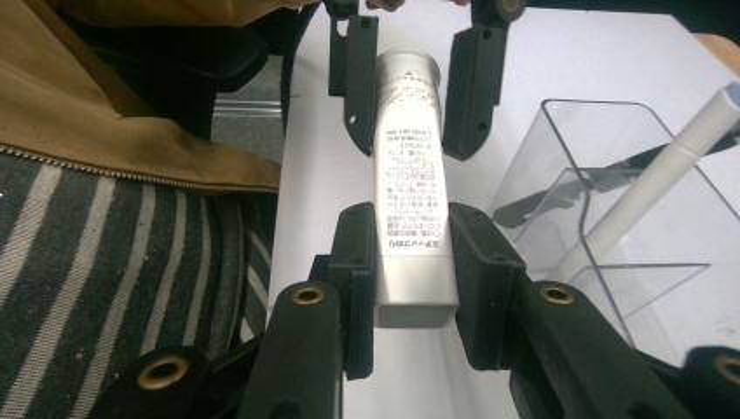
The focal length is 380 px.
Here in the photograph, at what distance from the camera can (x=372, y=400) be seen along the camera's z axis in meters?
0.189

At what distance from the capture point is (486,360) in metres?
0.078

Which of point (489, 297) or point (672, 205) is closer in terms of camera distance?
point (489, 297)

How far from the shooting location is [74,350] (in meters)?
0.160

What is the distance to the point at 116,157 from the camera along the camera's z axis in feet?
0.696

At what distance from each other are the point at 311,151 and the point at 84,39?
22.9cm

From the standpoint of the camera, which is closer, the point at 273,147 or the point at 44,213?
the point at 44,213

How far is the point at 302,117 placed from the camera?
316 mm

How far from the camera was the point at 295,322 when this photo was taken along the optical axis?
6.2cm

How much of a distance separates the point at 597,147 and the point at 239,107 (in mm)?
1268

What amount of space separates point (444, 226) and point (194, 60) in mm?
339

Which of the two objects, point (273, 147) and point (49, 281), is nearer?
point (49, 281)

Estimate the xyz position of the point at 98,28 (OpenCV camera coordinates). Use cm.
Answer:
(-24.2, -16.3, 33.6)

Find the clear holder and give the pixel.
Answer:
[613,199]

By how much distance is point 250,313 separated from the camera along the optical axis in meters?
0.250

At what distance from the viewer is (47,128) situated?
0.181 metres

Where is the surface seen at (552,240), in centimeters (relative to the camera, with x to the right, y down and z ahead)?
(8.7, 1.4, 17.9)

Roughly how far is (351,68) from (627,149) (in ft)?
0.571
